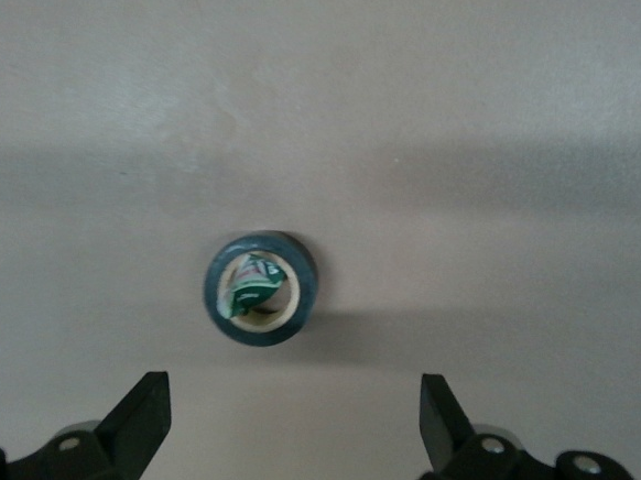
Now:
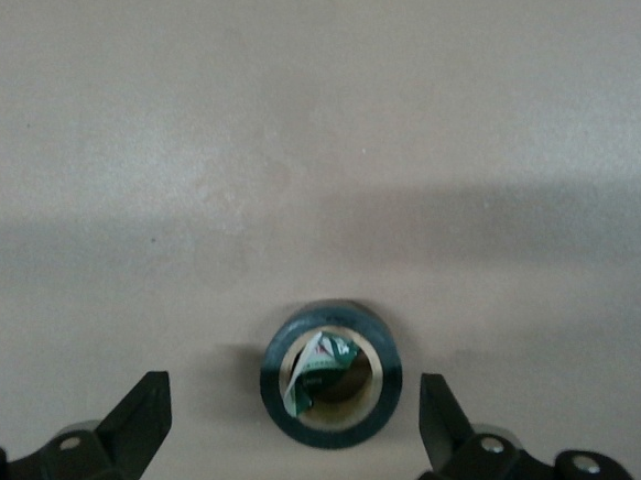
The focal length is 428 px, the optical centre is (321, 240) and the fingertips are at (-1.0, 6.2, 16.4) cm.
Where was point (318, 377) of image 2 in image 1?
[254, 293]
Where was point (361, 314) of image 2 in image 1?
[287, 243]
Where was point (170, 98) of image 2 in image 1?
[136, 50]
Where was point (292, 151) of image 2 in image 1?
[238, 104]
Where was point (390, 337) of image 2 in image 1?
[309, 262]
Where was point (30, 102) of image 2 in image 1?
[14, 45]
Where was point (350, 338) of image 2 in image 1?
[275, 261]
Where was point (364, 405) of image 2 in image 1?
[284, 314]
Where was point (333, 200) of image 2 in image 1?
[271, 149]
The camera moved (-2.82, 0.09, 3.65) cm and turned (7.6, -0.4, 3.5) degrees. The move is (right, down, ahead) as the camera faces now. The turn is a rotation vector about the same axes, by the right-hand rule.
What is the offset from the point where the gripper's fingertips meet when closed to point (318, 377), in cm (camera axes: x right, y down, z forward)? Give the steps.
Match in image 1: (254, 293)
Lens distortion: small
Corrected for the turn = (254, 293) rotated by (-7.6, 0.4, -3.5) degrees = (261, 356)
Shift in x = 261 - 318 = -57 px
Pixels from centre = 261 - 321 = -60 px
Depth = (focal length * move right - pixels from centre * move ahead) / shift = (428 * (-2.82) - (-60) * 3.65) / (-57) = (-1206.96 - (-219)) / (-57) = -987.96 / (-57) = 17.3 cm
Right of the camera = (x - centre x) * depth / focal length = (318 - 321) * 17.3 / 428 = -0.1 cm
Down from the camera = (y - centre y) * depth / focal length = (377 - 240) * 17.3 / 428 = 5.5 cm
Offset = (right, down, depth) - fingertips = (-0.1, 5.5, 17.3) - (-1.0, 6.2, 16.4) = (0.9, -0.7, 0.9) cm
Is that point where the fingertips would close? maybe
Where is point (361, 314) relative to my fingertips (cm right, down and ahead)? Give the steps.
Match in image 1: (287, 243)
Lens distortion: small
Corrected for the turn = (287, 243) rotated by (-7.6, 0.4, -3.5) degrees = (292, 302)
Shift in x = 292 - 361 = -69 px
Pixels from centre = 292 - 321 = -29 px
Depth = (focal length * move right - pixels from centre * move ahead) / shift = (428 * (-2.82) - (-29) * 3.65) / (-69) = (-1206.96 - (-105.85)) / (-69) = -1101.11 / (-69) = 16.0 cm
Right of the camera = (x - centre x) * depth / focal length = (361 - 321) * 16.0 / 428 = 1.5 cm
Down from the camera = (y - centre y) * depth / focal length = (314 - 240) * 16.0 / 428 = 2.8 cm
Offset = (right, down, depth) - fingertips = (1.5, 2.8, 16.0) - (-1.0, 6.2, 16.4) = (2.5, -3.4, -0.4) cm
Is that point where the fingertips would close? no
